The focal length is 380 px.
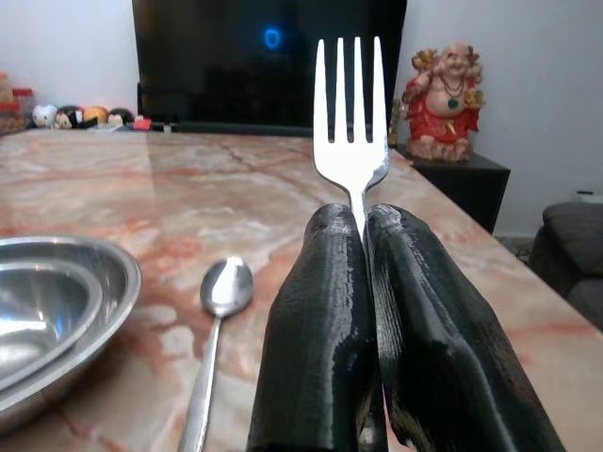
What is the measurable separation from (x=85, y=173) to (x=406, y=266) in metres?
0.65

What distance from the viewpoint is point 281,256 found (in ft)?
1.21

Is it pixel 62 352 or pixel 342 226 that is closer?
pixel 342 226

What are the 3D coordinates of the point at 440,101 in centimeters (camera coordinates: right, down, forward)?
(55.4, -48.1, 151.9)

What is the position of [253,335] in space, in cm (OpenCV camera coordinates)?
(-3.3, 7.8, 25.9)

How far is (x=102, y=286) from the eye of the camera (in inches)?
9.31

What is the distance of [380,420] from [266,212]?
1.345ft

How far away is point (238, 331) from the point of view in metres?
0.26

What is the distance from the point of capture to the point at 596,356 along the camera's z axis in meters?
0.26

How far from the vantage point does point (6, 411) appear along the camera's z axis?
15.2 cm

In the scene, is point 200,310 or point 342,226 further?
point 200,310

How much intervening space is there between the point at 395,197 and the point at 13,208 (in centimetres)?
49.5

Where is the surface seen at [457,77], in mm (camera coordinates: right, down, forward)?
(621, -574, 1514)

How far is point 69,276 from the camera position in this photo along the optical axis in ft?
0.80

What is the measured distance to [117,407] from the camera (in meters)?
0.20

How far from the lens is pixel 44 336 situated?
8.73 inches

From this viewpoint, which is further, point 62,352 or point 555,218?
point 555,218

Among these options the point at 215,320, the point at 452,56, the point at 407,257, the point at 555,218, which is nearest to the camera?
the point at 407,257

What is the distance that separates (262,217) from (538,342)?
298 mm

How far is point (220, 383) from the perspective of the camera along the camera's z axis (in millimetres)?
220

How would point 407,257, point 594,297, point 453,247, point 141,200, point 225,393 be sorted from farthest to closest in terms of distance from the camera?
point 594,297 → point 141,200 → point 453,247 → point 225,393 → point 407,257

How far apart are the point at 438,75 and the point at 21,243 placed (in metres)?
1.57

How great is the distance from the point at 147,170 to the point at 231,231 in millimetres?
286
